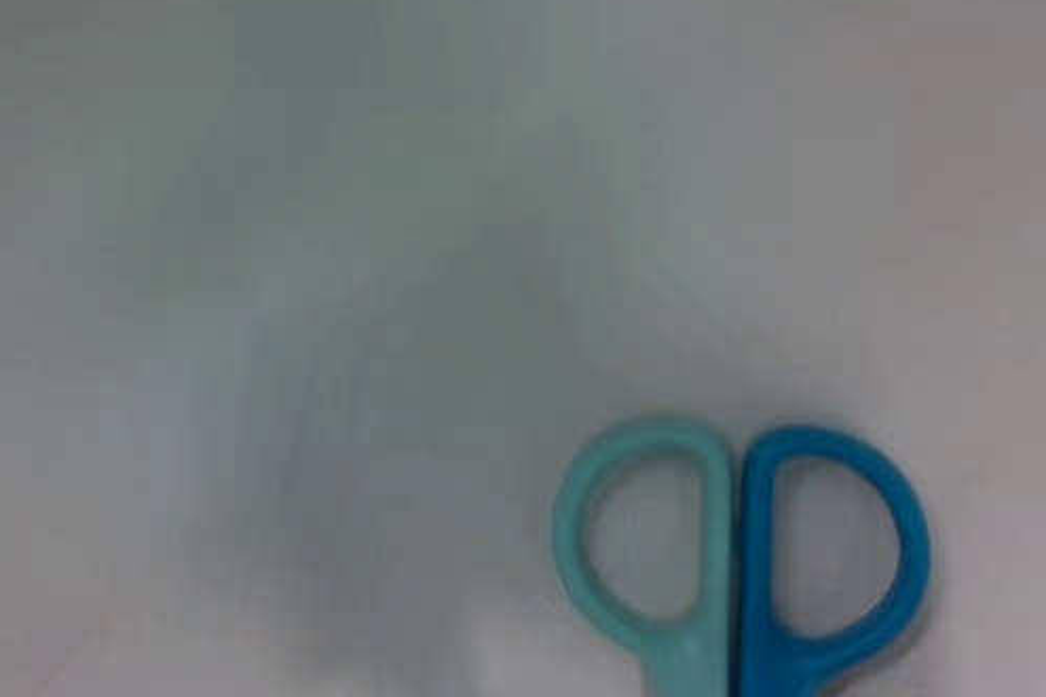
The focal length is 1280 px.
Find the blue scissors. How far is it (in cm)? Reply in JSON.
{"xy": [696, 655], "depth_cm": 19.1}
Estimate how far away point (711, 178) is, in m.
0.199
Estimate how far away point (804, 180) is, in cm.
19.8
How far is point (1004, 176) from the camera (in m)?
0.195
